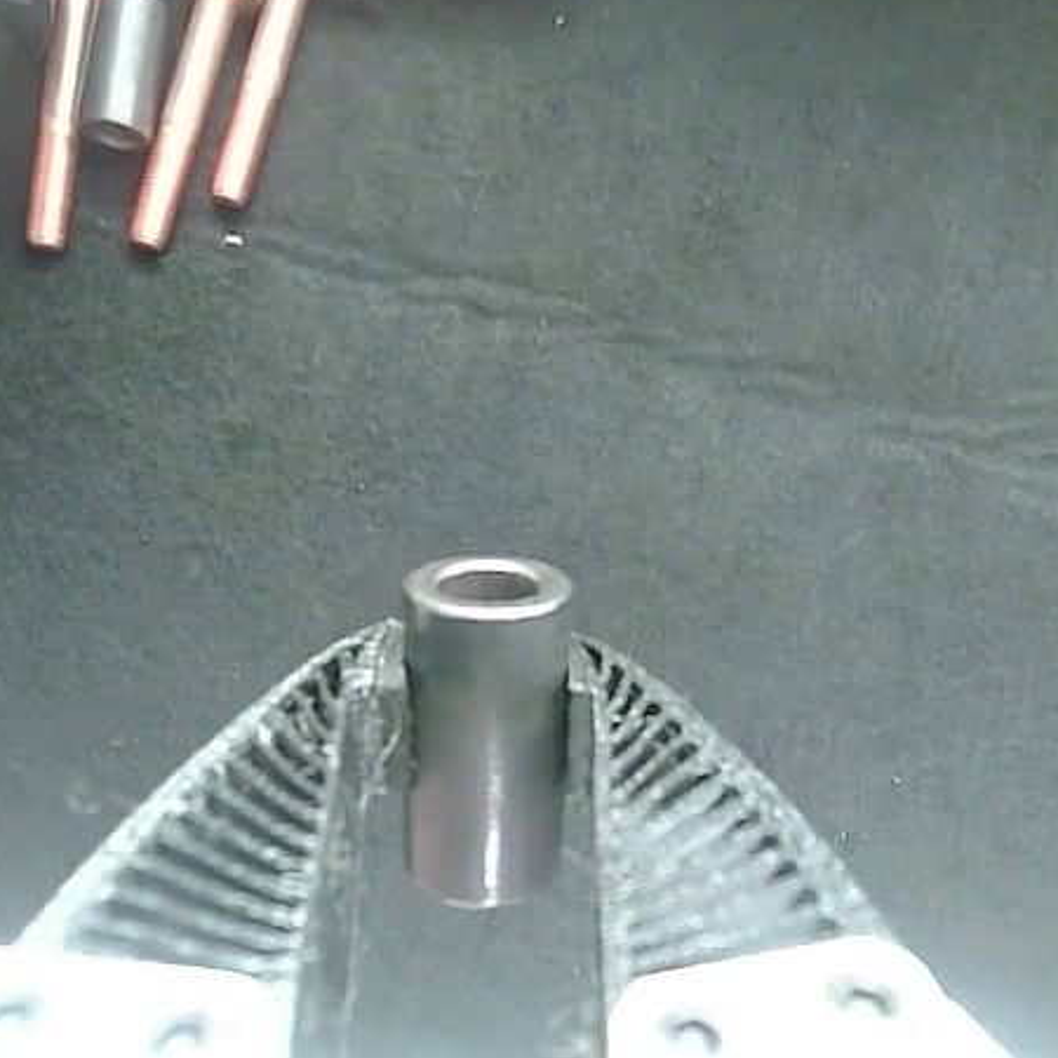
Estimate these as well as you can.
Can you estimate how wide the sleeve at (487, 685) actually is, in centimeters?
Just about 1.8 centimeters.

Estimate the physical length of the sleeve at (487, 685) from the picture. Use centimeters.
It comes to about 4.1 centimeters.

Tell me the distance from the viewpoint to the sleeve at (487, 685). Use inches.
I'd say 4.7 inches.

